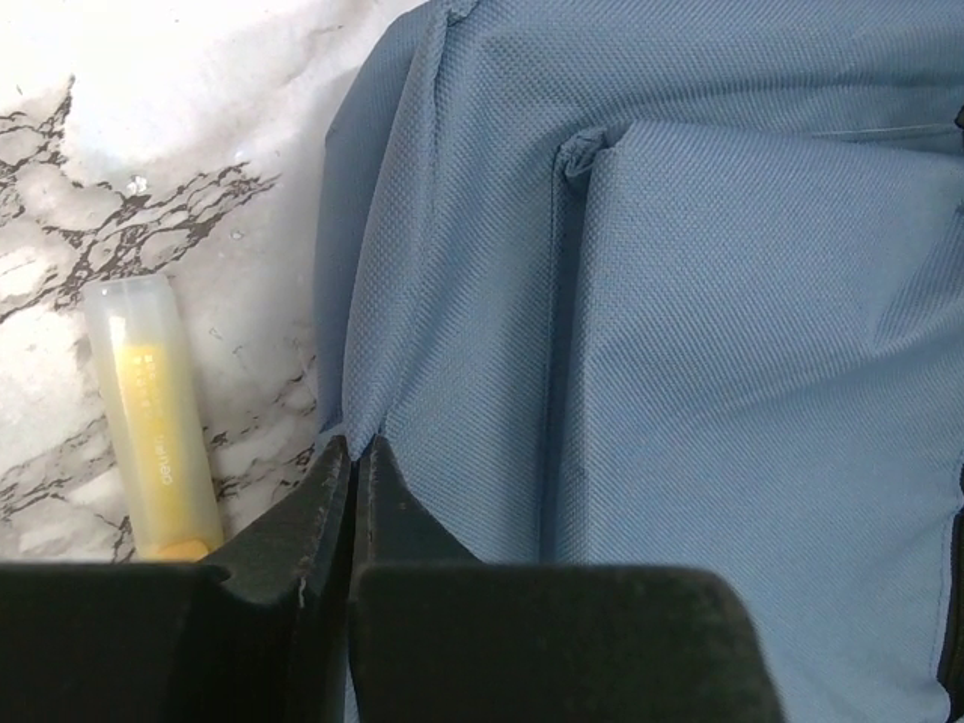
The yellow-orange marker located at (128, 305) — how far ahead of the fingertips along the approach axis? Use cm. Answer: 4.2
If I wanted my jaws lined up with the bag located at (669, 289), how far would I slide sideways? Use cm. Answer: 7.3 to the right
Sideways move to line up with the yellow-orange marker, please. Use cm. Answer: 6.1 to the left
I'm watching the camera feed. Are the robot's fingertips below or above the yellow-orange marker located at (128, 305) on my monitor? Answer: below
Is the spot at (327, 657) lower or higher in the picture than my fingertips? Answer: lower
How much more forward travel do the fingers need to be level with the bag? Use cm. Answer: 2.9
